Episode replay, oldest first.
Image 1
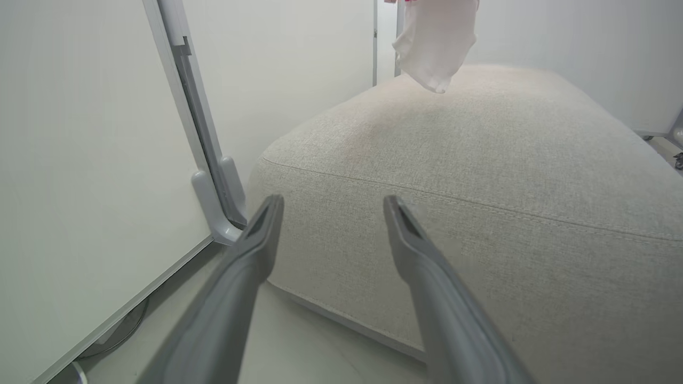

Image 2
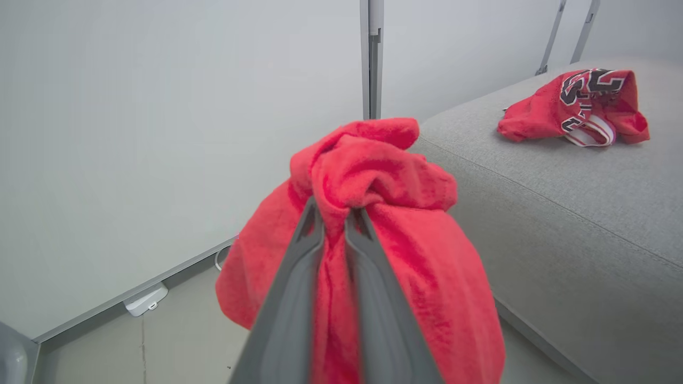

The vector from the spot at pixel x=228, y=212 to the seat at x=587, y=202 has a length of 27.6 inches.
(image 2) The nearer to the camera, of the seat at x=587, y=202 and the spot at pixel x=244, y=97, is the seat at x=587, y=202.
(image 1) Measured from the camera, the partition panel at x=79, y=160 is 14.7 inches away.
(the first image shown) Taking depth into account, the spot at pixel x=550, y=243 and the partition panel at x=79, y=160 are 23.7 inches apart.
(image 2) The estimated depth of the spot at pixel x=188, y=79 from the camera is 19.1 inches.
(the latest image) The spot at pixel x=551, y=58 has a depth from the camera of 49.6 inches.
